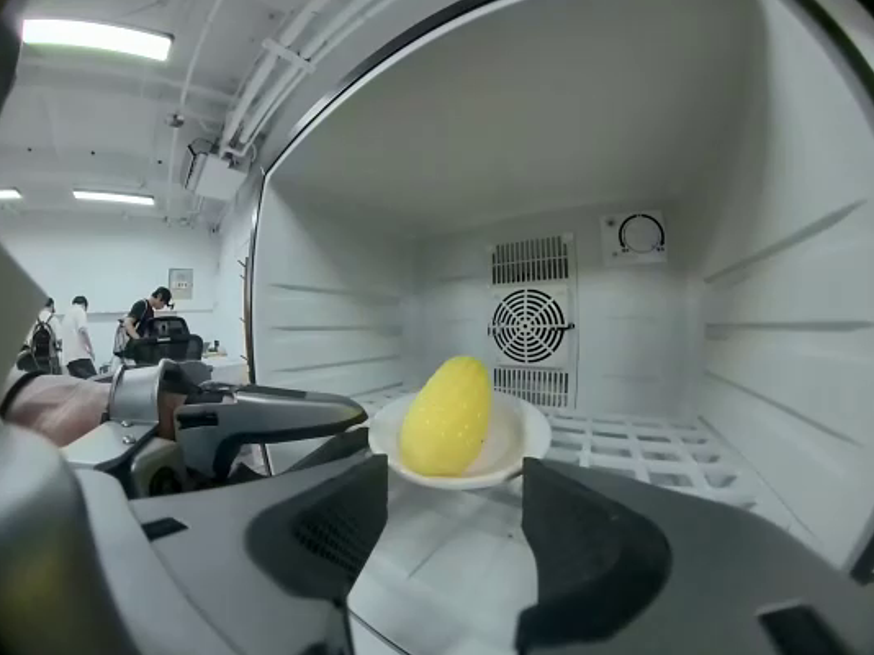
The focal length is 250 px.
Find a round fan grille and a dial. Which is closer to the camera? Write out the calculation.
Round fan grille: at (531, 323), depth ~ 26.5 cm
Dial: at (640, 233), depth ~ 20.3 cm
Comparison: 20.3 < 26.5
Closer to the camera: dial
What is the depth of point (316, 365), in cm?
23.8
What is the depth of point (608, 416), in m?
0.217
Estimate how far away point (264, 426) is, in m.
0.101
